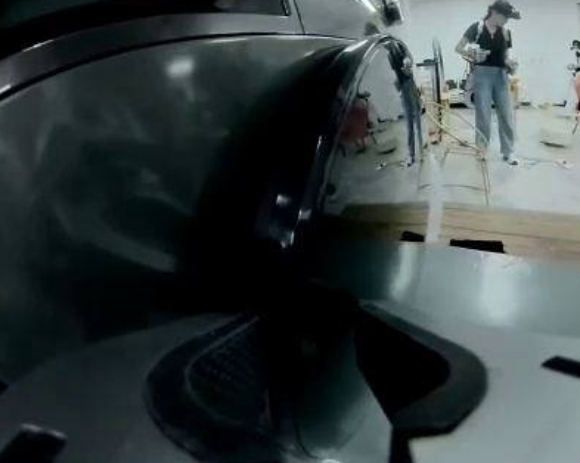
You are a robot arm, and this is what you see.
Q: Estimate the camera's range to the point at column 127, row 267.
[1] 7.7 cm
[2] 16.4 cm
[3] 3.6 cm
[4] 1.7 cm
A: [1]
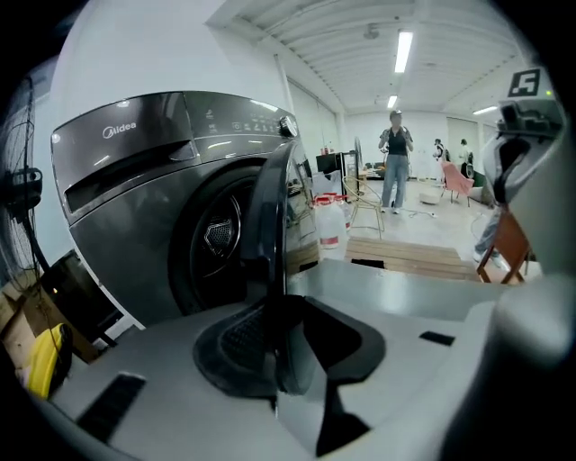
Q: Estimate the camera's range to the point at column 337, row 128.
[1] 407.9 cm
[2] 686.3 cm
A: [1]
